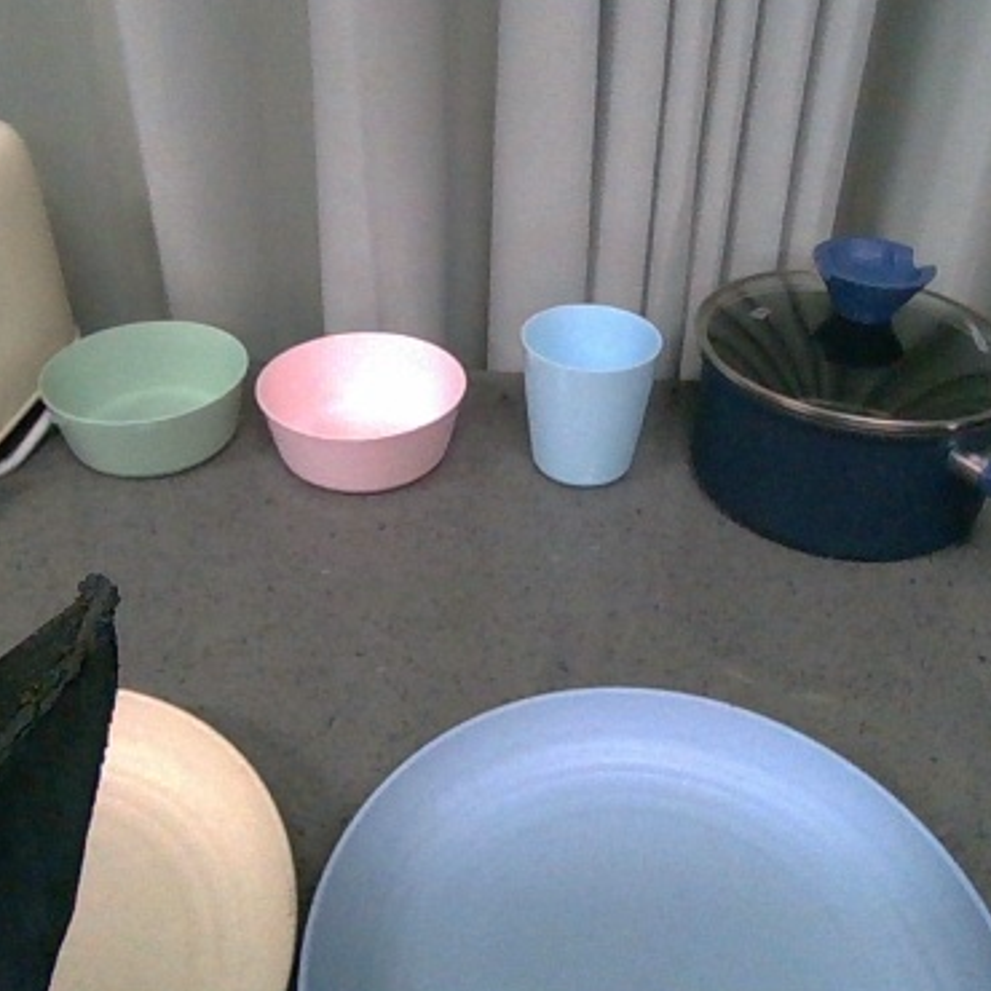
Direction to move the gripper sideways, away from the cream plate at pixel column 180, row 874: right.
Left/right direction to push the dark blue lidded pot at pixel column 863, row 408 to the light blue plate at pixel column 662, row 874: left.
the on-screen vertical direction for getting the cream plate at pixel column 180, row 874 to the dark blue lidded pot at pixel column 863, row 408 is up
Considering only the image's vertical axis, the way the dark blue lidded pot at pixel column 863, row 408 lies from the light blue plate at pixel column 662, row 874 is up.
